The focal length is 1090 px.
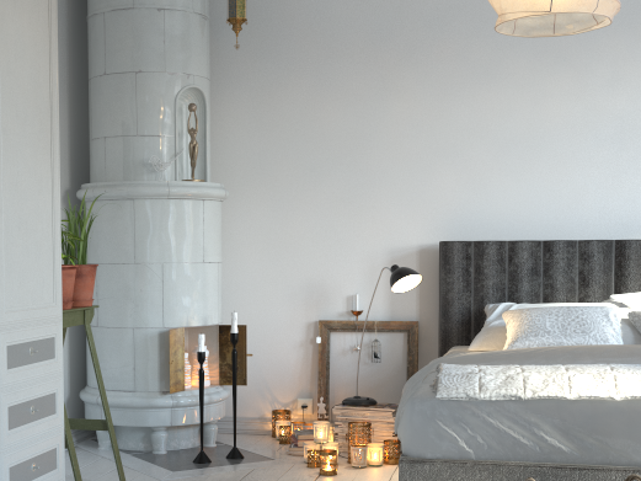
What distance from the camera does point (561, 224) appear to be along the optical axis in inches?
223

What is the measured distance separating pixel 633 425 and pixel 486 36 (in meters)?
2.80

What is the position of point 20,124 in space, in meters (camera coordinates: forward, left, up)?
(3.42, 0.95, 0.37)

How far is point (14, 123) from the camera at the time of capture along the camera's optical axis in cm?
337

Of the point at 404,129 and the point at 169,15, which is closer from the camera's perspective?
the point at 169,15

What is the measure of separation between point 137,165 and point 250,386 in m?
1.43

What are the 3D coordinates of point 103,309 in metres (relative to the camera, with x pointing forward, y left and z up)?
(5.33, 1.07, -0.34)

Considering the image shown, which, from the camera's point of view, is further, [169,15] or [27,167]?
[169,15]

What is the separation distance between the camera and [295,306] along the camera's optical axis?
233 inches

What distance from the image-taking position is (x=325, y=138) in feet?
19.3

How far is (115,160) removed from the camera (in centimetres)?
535

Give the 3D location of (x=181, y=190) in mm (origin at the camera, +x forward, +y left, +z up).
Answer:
(5276, 674, 244)

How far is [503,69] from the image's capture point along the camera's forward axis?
18.8ft

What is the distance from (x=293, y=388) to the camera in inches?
232

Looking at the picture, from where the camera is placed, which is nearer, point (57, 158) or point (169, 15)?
point (57, 158)

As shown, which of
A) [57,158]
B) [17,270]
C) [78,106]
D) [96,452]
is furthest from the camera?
[78,106]

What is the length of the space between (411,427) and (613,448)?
631 millimetres

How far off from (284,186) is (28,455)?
9.17 feet

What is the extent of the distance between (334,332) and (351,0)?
1751 mm

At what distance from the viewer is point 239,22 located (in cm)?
564

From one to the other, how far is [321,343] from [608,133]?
1.80 metres

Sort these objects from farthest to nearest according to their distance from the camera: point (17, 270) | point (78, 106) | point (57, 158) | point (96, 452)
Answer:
point (78, 106)
point (96, 452)
point (57, 158)
point (17, 270)

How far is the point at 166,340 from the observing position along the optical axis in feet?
17.3
